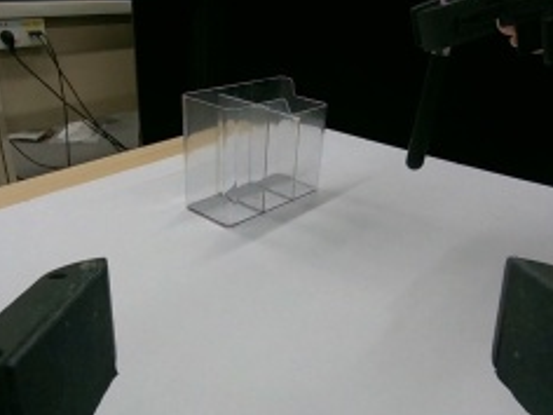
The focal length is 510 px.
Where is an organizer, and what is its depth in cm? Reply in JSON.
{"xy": [256, 146], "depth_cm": 42.5}
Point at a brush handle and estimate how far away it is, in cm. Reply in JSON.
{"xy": [420, 111], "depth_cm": 32.5}
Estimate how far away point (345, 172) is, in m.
0.58
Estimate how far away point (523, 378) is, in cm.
9.4
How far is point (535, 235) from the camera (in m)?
0.46
